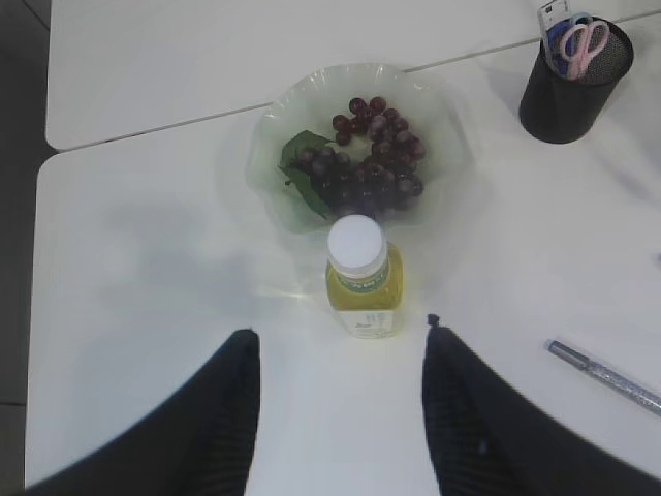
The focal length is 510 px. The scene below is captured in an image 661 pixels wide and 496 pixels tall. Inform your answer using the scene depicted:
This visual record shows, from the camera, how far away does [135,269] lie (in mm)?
580

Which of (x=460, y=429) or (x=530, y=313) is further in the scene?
(x=530, y=313)

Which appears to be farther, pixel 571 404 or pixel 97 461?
pixel 571 404

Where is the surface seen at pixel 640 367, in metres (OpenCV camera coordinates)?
(0.281, 0.123, 0.467)

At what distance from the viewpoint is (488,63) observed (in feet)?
2.03

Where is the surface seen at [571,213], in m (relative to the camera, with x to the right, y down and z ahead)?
(0.249, -0.019, 0.531)

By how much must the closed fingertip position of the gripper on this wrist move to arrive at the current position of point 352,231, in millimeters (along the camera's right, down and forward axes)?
(12, -32, 217)

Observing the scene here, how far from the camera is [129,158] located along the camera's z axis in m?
0.64

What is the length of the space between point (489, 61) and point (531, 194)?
0.604ft

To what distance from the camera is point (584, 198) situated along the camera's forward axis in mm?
536

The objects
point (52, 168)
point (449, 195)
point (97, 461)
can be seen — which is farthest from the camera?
point (52, 168)

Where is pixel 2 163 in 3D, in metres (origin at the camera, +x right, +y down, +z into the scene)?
(-0.710, -0.147, 1.108)

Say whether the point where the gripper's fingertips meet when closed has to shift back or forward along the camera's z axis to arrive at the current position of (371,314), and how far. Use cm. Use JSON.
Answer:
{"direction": "forward", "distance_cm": 28.3}

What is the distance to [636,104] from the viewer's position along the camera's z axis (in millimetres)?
569

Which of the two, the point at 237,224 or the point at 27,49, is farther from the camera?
the point at 27,49

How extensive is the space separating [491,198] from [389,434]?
264mm

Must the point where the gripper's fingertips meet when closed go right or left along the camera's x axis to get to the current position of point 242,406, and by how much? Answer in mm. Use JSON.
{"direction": "left", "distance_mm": 20}

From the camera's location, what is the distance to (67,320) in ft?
1.86

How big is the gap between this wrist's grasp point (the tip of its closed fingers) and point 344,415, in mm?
395

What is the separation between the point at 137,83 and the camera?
686 mm

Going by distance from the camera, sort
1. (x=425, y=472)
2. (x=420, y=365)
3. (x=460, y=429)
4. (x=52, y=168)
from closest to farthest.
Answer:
(x=460, y=429) < (x=425, y=472) < (x=420, y=365) < (x=52, y=168)

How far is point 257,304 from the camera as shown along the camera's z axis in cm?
54.3

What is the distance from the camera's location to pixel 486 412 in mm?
82

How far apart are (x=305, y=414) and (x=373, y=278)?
20.8cm

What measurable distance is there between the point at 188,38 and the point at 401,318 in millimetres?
487

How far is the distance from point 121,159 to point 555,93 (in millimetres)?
503

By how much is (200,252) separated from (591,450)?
21.11 inches
